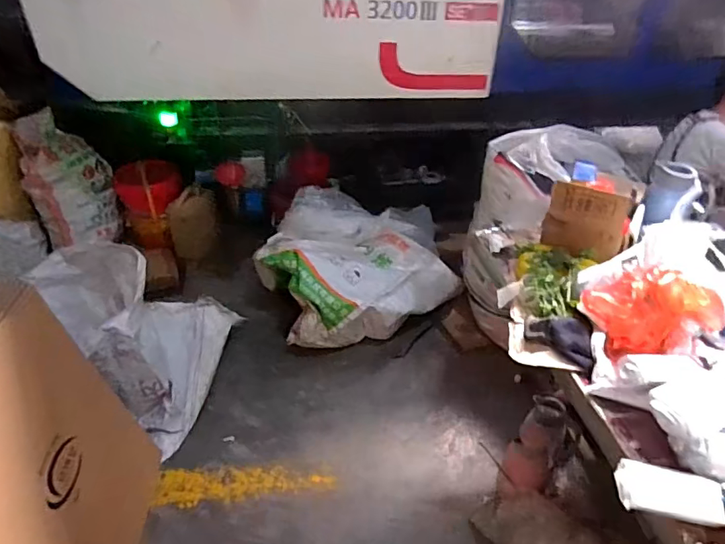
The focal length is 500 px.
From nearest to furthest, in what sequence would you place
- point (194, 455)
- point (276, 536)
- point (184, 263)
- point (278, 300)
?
1. point (276, 536)
2. point (194, 455)
3. point (278, 300)
4. point (184, 263)

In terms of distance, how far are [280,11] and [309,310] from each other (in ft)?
3.870

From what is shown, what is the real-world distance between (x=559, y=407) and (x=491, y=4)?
5.006ft

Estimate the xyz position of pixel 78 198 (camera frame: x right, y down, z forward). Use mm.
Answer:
(-1430, -371, 2565)

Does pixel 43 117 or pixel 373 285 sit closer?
pixel 373 285

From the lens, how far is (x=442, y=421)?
6.008ft

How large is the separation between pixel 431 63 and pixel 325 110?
2.416 ft

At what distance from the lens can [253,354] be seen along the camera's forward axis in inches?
80.83

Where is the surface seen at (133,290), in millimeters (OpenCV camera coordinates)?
(-848, 68, 1879)

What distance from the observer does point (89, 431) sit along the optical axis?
4.472 feet

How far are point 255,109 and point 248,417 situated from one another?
1451mm

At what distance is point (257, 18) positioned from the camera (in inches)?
78.68

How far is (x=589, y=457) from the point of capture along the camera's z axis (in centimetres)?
152.1

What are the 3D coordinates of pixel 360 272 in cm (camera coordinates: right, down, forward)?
(-0.8, 0.5, 208.2)

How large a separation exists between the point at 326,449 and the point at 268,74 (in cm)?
155.1

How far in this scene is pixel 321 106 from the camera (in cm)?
259.7

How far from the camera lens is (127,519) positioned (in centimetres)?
144.1

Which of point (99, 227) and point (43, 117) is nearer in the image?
point (43, 117)

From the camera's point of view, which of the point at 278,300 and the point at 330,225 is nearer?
the point at 330,225

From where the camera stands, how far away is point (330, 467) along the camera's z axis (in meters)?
1.690

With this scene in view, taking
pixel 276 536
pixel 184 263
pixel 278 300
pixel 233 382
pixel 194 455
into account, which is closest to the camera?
pixel 276 536

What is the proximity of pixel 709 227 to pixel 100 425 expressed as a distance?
5.673 feet

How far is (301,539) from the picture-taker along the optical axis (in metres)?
1.513
